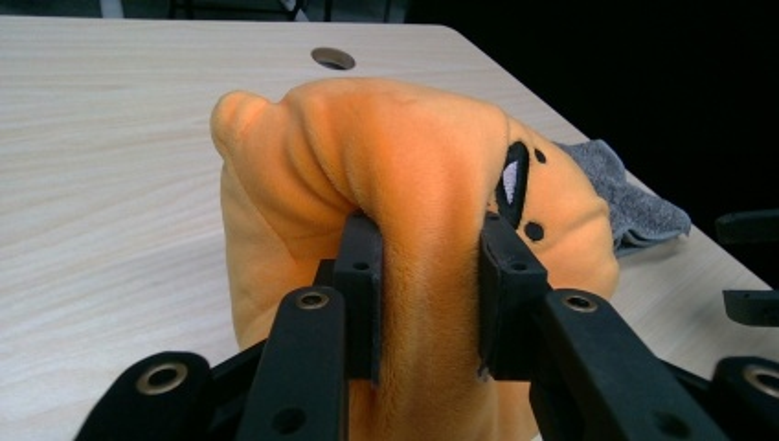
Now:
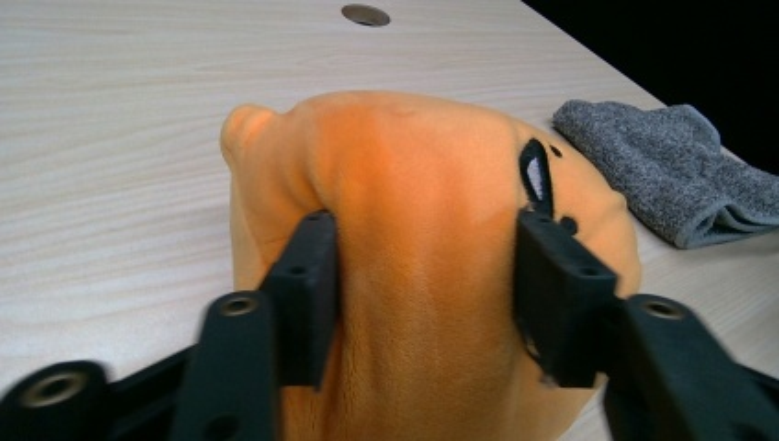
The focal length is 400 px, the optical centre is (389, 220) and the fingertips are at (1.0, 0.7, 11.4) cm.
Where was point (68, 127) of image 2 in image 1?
[93, 189]
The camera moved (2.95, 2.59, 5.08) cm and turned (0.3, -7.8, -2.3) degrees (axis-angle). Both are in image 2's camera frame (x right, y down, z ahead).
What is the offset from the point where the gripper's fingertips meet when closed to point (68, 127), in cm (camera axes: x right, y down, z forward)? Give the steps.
In image 1: (93, 189)
Lens distortion: small
Without the rotation = (93, 189) rotated by (-0.3, 7.8, 2.3) degrees = (171, 184)
Parallax in x = 171 - 68 = 103 px
Pixels from centre = 171 - 389 = -218 px
Depth = (focal length × move right - pixels from centre × move ahead) / parallax = (400 × 2.95 - (-218) × 5.08) / 103 = (1180 - (-1107.44)) / 103 = 2287.44 / 103 = 22.2 cm
Right of the camera ≈ -18.0 cm
Down from the camera ≈ -5.2 cm
Offset = (right, down, depth) - fingertips = (-18.0, -5.2, 22.2) - (1.0, 0.7, 11.4) = (-19.0, -5.9, 10.8) cm
Is that point where the fingertips would close? no
